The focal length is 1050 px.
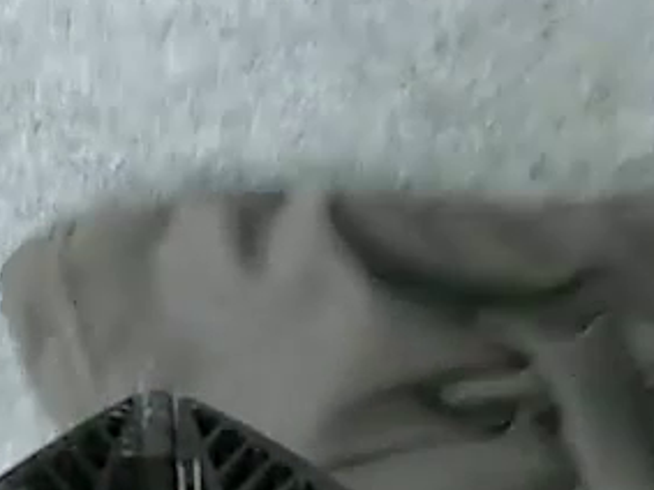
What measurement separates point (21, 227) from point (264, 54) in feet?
0.28

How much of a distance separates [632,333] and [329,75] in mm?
112

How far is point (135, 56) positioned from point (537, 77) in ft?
0.39

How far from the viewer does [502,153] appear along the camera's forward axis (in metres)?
0.31

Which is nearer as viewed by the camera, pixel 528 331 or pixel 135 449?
pixel 135 449

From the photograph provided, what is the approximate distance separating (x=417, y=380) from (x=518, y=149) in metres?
0.08

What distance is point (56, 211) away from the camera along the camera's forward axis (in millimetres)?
297

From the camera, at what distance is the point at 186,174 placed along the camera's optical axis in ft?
0.99

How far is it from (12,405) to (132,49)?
107mm

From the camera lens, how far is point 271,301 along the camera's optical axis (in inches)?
11.22

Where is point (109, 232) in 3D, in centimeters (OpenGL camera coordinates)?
(-6.2, 0.4, -29.4)

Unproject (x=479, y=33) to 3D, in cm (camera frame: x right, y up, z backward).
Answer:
(4.4, 6.2, -31.5)

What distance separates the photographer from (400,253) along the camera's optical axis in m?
0.29

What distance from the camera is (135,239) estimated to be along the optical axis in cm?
29.6

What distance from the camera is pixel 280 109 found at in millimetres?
305

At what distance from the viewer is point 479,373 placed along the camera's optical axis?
293 mm

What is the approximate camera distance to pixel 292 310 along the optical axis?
284 millimetres

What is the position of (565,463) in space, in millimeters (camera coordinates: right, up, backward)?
(64, -59, -295)

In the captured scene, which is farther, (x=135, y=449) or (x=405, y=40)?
(x=405, y=40)

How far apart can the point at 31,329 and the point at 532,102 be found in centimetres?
15.9
